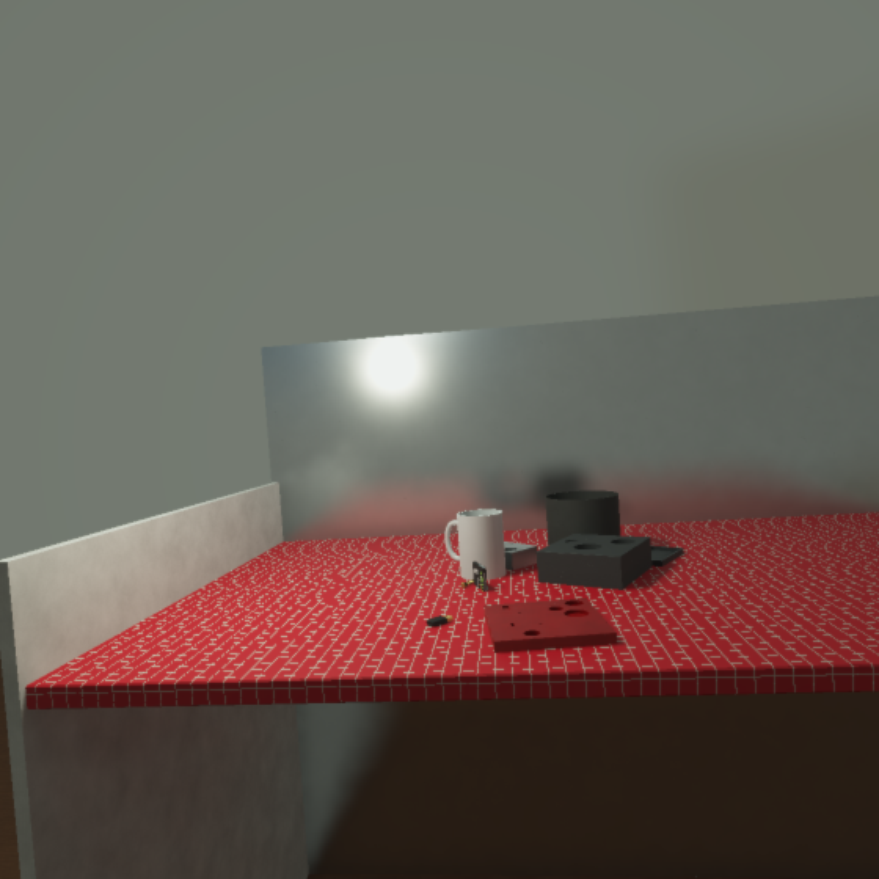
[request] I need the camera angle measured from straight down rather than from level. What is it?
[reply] 88°.
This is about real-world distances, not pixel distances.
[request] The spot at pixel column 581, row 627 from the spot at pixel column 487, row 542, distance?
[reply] 0.347 m.
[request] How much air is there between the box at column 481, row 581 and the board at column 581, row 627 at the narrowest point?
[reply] 0.123 m.
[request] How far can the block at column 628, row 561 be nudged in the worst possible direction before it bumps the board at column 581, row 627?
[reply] 0.106 m.
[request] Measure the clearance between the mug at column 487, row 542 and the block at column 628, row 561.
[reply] 0.078 m.
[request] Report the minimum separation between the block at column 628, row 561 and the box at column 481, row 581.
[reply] 0.097 m.
